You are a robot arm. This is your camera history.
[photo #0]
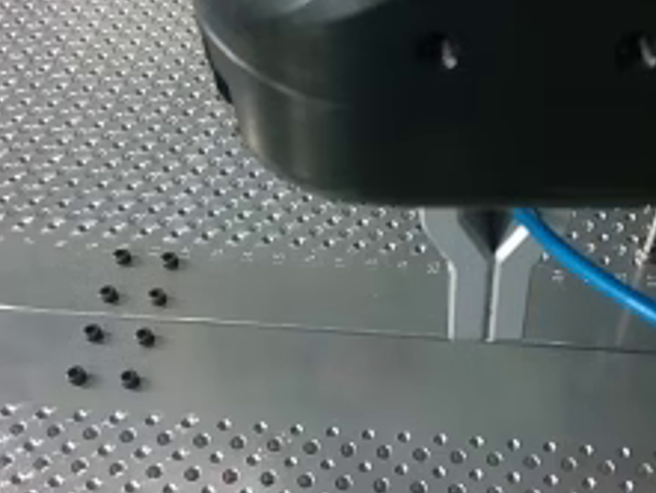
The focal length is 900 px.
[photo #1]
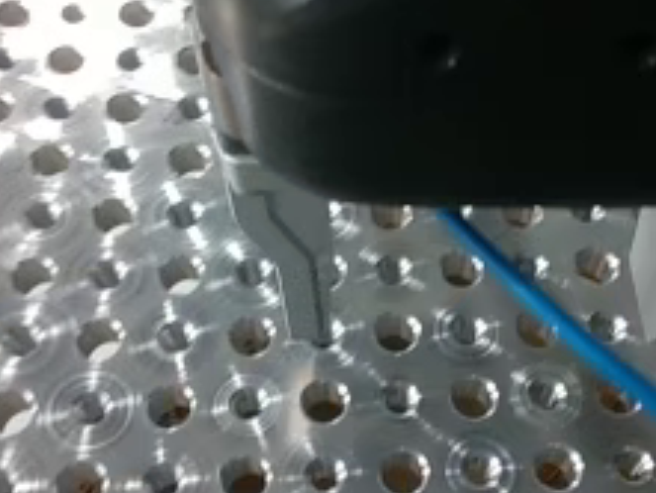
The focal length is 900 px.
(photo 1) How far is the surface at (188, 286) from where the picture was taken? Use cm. About 18.4 cm.
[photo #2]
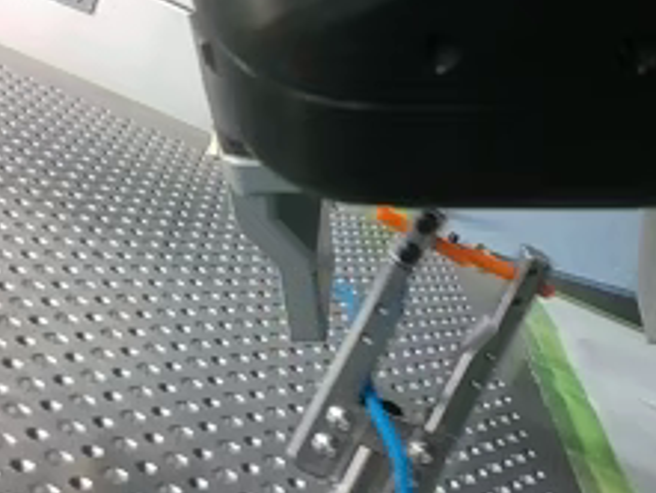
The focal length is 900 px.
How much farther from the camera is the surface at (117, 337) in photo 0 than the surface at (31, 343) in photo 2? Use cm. 15.5 cm.
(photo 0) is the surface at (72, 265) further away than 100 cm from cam No.
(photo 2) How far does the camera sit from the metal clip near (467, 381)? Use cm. About 18.6 cm.
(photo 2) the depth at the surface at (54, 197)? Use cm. About 54.3 cm.
